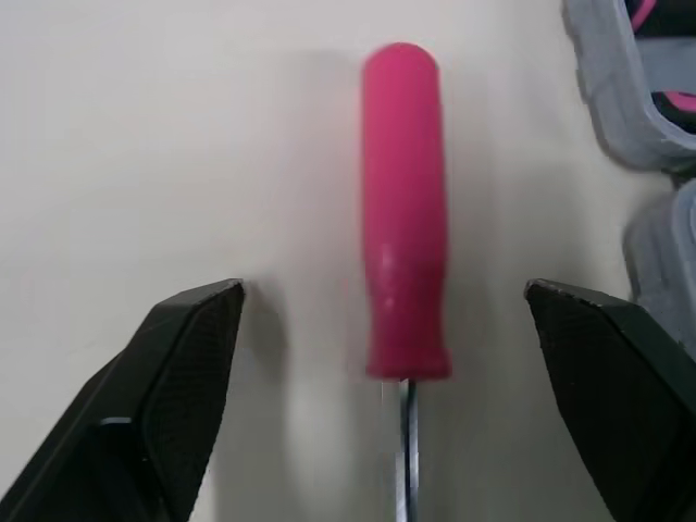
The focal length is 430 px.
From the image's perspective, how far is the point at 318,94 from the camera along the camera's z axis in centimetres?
12.2

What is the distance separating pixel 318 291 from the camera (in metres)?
0.11

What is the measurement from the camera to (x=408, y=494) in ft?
0.32

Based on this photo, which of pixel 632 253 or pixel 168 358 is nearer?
pixel 168 358

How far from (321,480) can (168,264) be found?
6.2cm

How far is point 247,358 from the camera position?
10.2 centimetres

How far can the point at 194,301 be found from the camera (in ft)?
0.25

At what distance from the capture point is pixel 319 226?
112mm

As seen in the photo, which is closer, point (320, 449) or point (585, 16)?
point (320, 449)

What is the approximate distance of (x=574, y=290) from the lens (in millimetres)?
87

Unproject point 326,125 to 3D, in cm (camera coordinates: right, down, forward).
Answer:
(-0.7, -3.7, 12.0)

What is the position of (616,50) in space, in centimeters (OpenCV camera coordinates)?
(7.3, -5.7, 11.8)

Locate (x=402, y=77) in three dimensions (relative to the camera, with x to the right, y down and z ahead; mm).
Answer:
(13, -45, 108)

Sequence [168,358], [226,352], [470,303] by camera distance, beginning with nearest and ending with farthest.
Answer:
[168,358] → [226,352] → [470,303]

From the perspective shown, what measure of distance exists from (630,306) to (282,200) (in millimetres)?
80

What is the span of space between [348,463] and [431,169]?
7.1cm

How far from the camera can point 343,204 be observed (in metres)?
0.11

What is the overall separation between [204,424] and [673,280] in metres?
0.11

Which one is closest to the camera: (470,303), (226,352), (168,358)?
(168,358)

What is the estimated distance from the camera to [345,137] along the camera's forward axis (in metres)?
0.12

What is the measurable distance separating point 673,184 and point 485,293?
68 millimetres
